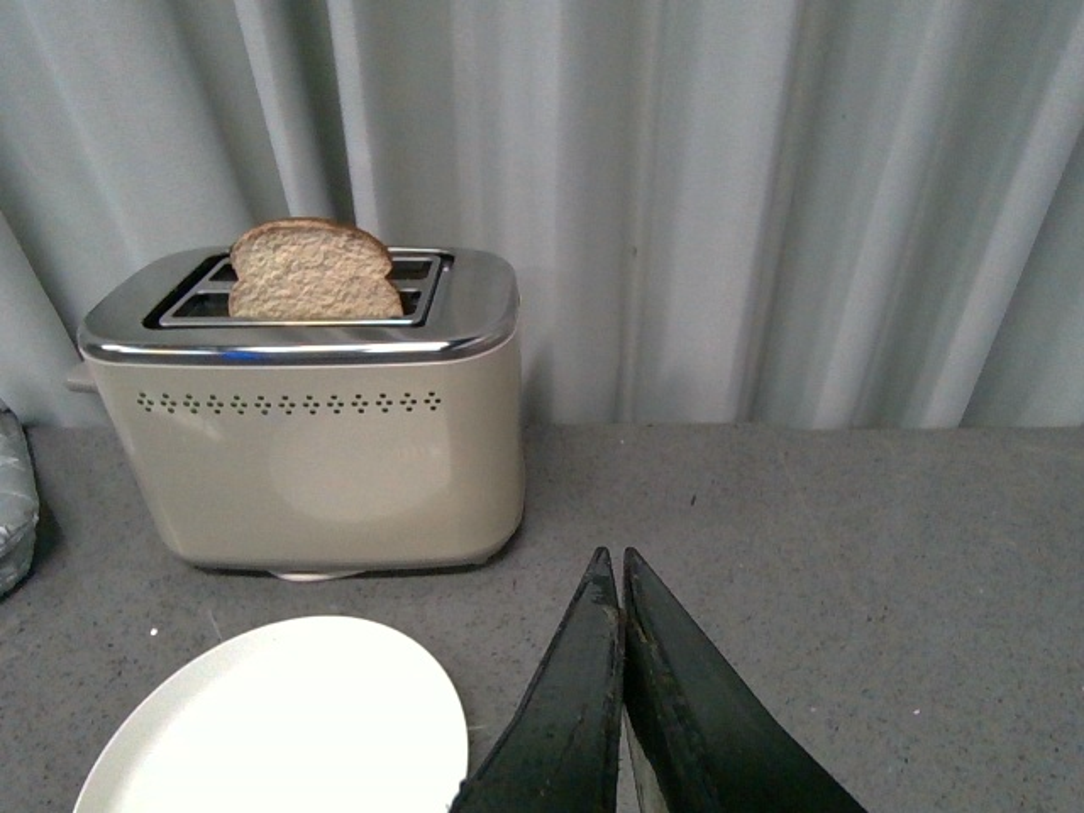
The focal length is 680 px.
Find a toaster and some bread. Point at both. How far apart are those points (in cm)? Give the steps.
Toaster: pixel (307, 415), depth ≈ 37.6 cm
Bread: pixel (317, 273), depth ≈ 39.1 cm
Offset across the image ≈ 8.3 cm
Depth offset = 39.1 − 37.6 = 1.5 cm
Total distance = √(offset across the image² + depth offset²) = √(8.3² + 1.5²) = 8.4 cm
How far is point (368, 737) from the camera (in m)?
0.362
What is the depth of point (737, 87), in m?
0.471
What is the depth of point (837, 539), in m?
0.494
